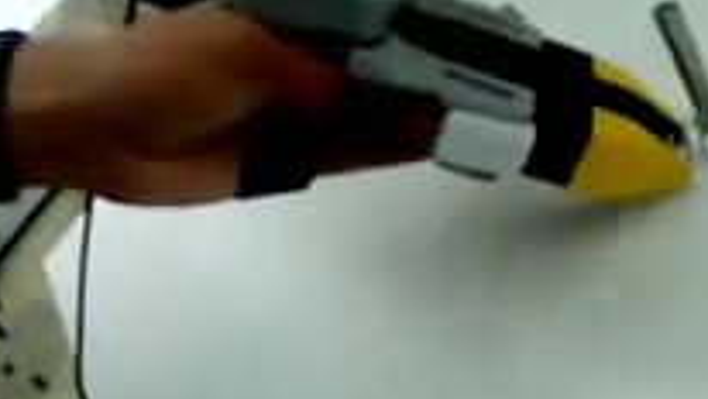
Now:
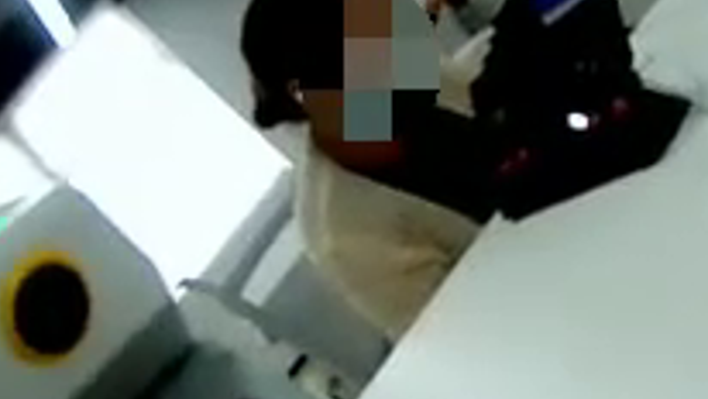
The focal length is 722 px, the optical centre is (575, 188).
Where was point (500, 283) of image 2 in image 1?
hidden
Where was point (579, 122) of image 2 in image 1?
out of view
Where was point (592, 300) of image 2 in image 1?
hidden
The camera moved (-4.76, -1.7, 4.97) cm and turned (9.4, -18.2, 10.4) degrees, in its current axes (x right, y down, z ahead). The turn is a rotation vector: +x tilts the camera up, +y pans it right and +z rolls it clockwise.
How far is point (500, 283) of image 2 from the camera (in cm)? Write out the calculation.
In image 1: hidden, so can't triangulate
Depth ≈ 62.6 cm
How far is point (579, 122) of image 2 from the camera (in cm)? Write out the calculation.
In image 1: out of view, so can't triangulate
Depth ≈ 61.7 cm
